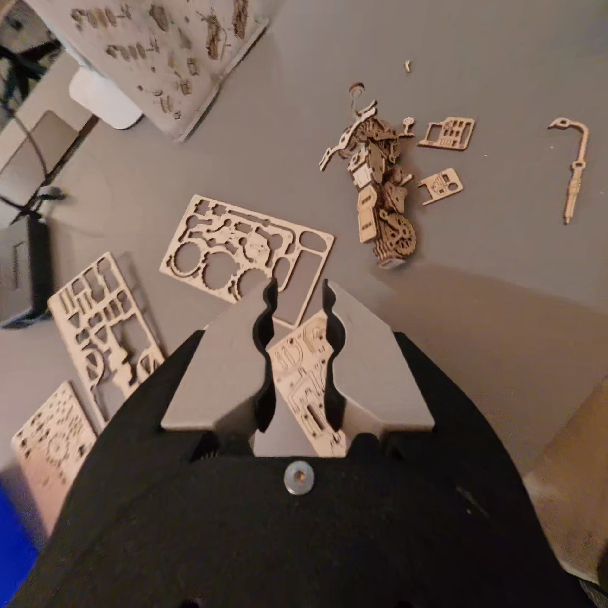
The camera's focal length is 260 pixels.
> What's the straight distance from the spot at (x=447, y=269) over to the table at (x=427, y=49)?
~0.213 m
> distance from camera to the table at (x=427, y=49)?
~0.237 m
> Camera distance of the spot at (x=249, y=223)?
~0.252 m
